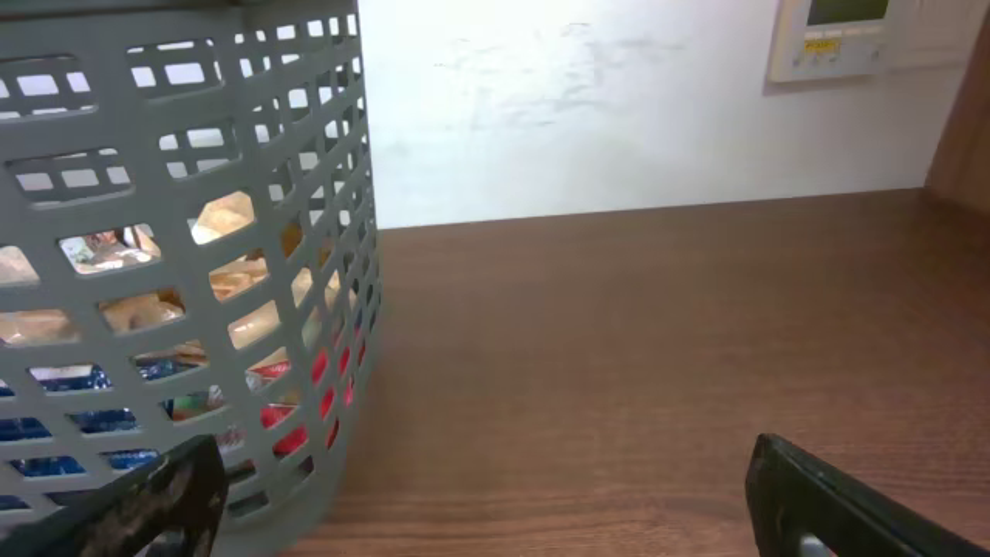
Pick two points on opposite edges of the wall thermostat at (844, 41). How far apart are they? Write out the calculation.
True span ~ 13.2 cm
Endpoints: (774, 41), (894, 41)
Span in pixels = 894 - 774 = 120 px
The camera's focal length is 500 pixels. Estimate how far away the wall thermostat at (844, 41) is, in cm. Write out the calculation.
Distance = focal length * true span / span in pixels = 500 * 13.2 / 120 = 55.0 cm
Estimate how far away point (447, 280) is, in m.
0.503
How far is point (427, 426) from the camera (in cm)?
33.2
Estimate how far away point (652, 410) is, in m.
0.331
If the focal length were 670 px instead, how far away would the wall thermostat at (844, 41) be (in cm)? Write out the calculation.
Distance = focal length * true span / span in pixels = 670 * 13.2 / 120 = 73.7 cm
